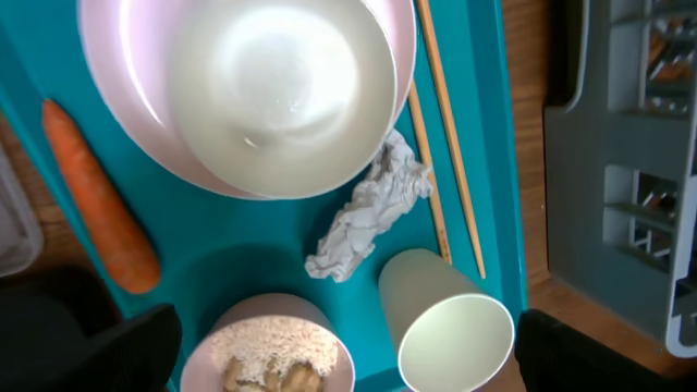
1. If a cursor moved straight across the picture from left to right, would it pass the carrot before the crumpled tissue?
yes
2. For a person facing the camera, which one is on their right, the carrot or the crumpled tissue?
the carrot
